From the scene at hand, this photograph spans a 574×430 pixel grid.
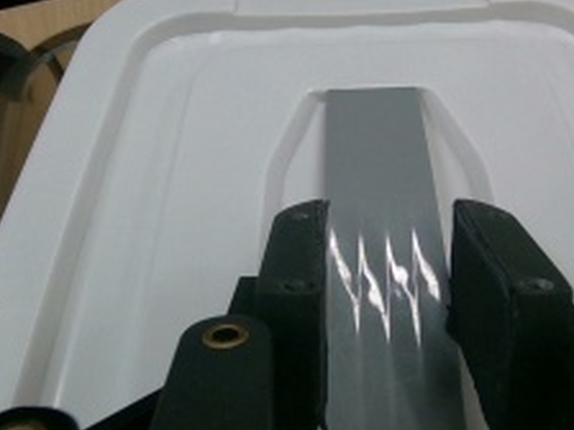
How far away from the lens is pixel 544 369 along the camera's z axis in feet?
0.223

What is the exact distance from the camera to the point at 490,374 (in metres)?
0.073

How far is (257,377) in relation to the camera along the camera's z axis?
0.199 feet

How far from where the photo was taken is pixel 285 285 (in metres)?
0.073

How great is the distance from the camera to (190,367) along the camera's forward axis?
0.207ft

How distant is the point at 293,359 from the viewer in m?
0.072

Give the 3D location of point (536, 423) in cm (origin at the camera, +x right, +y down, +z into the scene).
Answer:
(3.3, 2.7, 7.0)

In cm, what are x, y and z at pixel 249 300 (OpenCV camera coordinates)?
(-0.5, 1.2, 7.7)

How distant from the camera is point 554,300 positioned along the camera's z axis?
65 mm

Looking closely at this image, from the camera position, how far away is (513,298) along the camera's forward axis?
0.216ft

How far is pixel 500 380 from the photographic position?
69 mm
